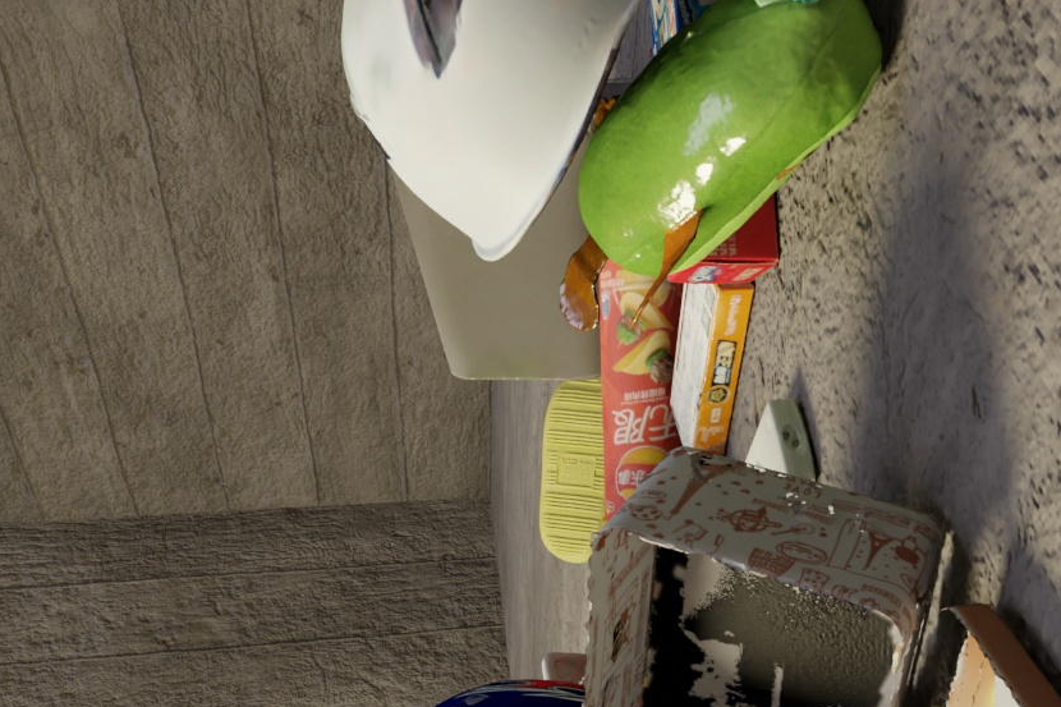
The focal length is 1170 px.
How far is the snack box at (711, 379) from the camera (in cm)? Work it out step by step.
Opposite edges: (719, 285), (691, 447)
Physical span parallel to the image plane ≈ 11.1 cm
Span in pixels = √((719 - 691)² + (447 - 285)²) = 164 px
Distance = focal length · physical span / span in pixels = 1170 · 11.1 / 164 = 79.2 cm
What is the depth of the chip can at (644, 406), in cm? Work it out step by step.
Opposite edges: (612, 262), (612, 516)
Physical span parallel to the image plane ≈ 19.4 cm
Span in pixels = 516 - 262 = 254 px
Distance = focal length · physical span / span in pixels = 1170 · 19.4 / 254 = 89.4 cm
